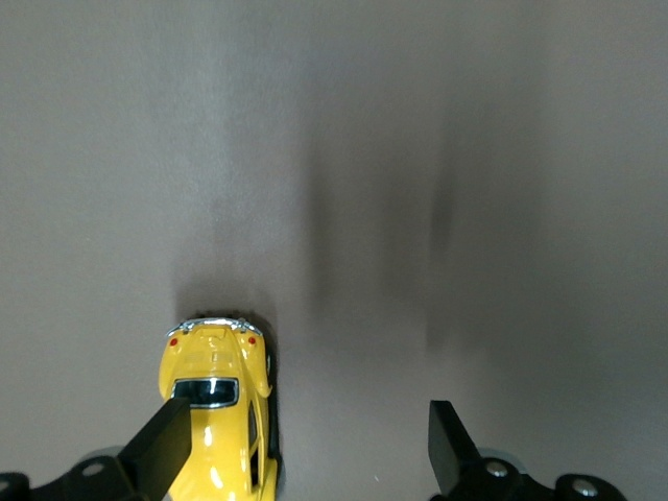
please estimate depth for the car at (221, 412)
Answer in a sentence.
Answer:
The camera is 0.156 metres from the car at (221, 412).
How far are the car at (221, 412) and the point at (570, 43) from each other? Tell me briefly.
Answer:
~0.201 metres
please estimate depth for the point at (617, 30)
Tell me briefly.
Answer:
Roughly 0.161 metres.
depth of the point at (245, 268)
Tell me briefly.
Answer:
Approximately 0.177 metres.
The point at (98, 416) — depth? Tell me briefly.
Answer:
About 0.191 metres.
What is the distance between the camera and the point at (462, 214)? Answer in a sentence.
Answer:
I'd estimate 0.176 metres.
What's the range from the camera to the point at (570, 43)? Answer in a sentence.
Answer:
The point at (570, 43) sits about 0.161 metres away.
How far is the point at (285, 260) from me, looking through this camera? Tell me briefly.
Answer:
Maybe 0.177 metres.
